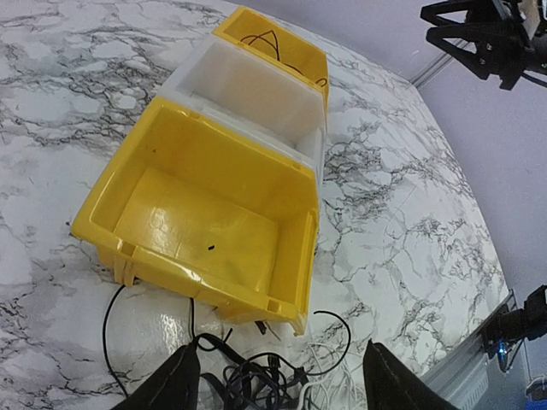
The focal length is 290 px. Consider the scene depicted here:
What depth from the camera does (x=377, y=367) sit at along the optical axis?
7.8 centimetres

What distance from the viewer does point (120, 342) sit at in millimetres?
175

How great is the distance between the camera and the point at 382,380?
0.073 m

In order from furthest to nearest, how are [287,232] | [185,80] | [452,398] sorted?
[452,398] > [287,232] > [185,80]

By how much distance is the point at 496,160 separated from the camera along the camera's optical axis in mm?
643

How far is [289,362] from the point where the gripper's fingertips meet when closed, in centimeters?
16.2

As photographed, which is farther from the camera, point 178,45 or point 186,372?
point 178,45

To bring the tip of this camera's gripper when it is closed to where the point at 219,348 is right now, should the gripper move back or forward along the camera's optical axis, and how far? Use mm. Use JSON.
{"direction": "forward", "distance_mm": 113}

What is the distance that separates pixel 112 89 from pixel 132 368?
273 mm

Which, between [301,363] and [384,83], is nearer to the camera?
[301,363]

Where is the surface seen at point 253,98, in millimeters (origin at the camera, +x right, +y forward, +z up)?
(-29, 313, 128)

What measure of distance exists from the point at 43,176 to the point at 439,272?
0.531 m

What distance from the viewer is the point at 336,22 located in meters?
0.601

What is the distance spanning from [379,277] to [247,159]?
0.733ft

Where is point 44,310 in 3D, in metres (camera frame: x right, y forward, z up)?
(-0.170, 0.153, -0.073)

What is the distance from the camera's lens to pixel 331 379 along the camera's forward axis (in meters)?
0.243

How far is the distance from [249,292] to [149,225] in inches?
4.47

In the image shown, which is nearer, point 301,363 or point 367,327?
point 301,363

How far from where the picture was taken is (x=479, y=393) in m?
0.351

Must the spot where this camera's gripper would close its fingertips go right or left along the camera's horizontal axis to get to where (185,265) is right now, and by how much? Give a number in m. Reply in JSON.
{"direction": "left", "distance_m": 0.052}

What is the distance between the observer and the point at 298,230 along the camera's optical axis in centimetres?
26.1

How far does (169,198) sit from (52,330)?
14.9cm

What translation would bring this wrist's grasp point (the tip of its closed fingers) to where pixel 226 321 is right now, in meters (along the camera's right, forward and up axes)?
(-0.044, 0.126, -0.036)

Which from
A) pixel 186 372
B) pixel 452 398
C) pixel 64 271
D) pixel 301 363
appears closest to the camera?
pixel 186 372

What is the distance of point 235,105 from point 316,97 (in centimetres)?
9.6

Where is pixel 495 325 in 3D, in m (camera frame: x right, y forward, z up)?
(0.436, 0.437, -0.232)

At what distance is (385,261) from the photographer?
13.93 inches
